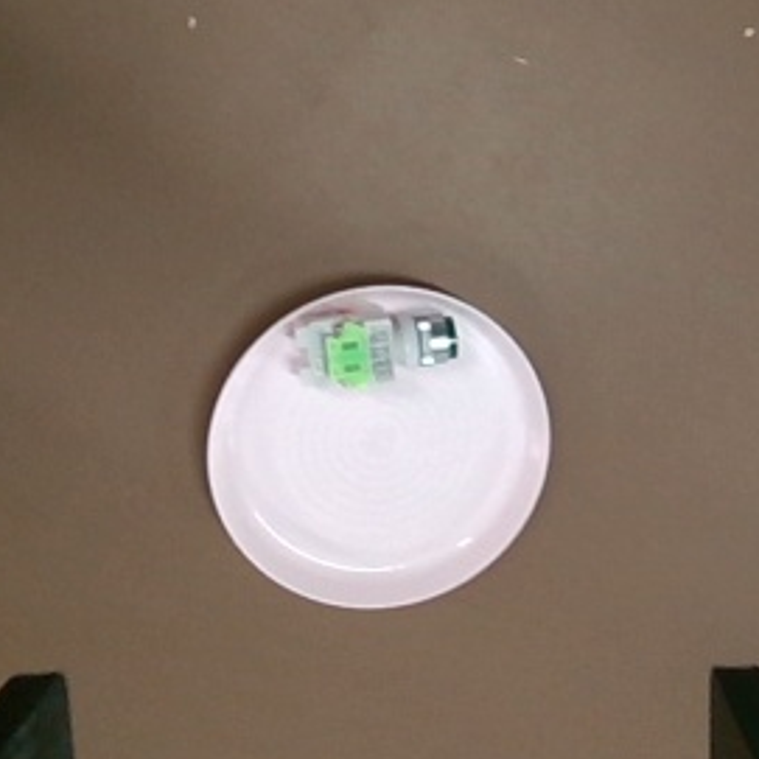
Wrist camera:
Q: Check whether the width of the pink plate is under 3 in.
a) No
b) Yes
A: a)
